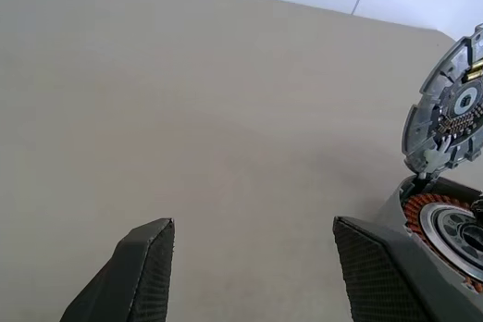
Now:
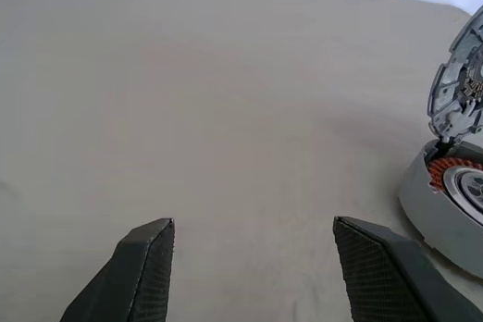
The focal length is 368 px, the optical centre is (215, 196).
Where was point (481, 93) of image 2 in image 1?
[456, 130]
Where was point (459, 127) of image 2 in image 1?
[435, 163]
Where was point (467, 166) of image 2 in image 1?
[445, 202]
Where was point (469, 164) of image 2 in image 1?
[446, 200]
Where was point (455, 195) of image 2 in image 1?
[431, 235]
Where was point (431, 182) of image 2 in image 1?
[406, 222]
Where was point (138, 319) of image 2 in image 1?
on the gripper
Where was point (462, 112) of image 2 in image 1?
[437, 149]
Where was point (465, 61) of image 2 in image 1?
[437, 101]
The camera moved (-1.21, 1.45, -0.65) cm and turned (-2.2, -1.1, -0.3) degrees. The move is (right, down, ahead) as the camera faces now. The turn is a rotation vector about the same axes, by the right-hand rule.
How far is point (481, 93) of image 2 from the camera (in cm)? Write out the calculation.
Match in image 1: (456, 130)
Lens distortion: small
With the camera's turn undone = (456, 130) rotated by (2.2, 1.1, 0.3) degrees = (469, 116)
Shift in y = 116 - 93 = 23 px
Pixels from centre = 116 - 196 = -80 px
Depth = (focal length * move down - pixels from centre * move ahead) / shift = (368 * 1.45 - (-80) * (-0.65)) / 23 = (533.6 - 52) / 23 = 481.6 / 23 = 20.9 cm
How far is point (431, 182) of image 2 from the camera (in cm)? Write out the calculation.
Match in image 1: (406, 222)
Lens distortion: small
With the camera's turn undone = (406, 222) rotated by (2.2, 1.1, 0.3) degrees = (415, 209)
Shift in y = 209 - 182 = 27 px
Pixels from centre = 209 - 196 = 13 px
Depth = (focal length * move down - pixels from centre * move ahead) / shift = (368 * 1.45 - 13 * (-0.65)) / 27 = (533.6 - (-8.45)) / 27 = 542.05 / 27 = 20.1 cm
